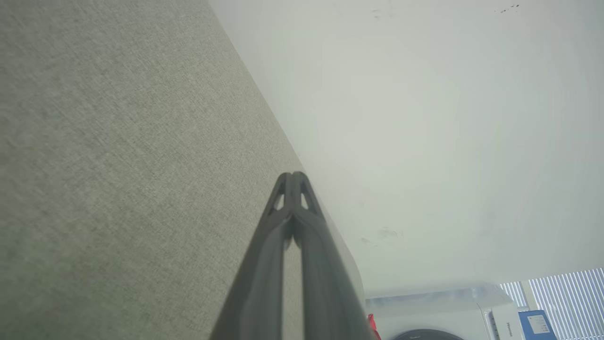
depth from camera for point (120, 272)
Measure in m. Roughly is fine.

The camera is 0.13 meters from point (120, 272).

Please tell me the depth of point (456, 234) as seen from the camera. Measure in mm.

855 millimeters.

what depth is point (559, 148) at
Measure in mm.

It's 613 millimeters away.

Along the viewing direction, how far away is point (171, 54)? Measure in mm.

Maybe 224 millimeters.

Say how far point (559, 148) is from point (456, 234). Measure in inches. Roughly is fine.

I get 16 inches.

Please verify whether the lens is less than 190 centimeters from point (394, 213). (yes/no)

Yes

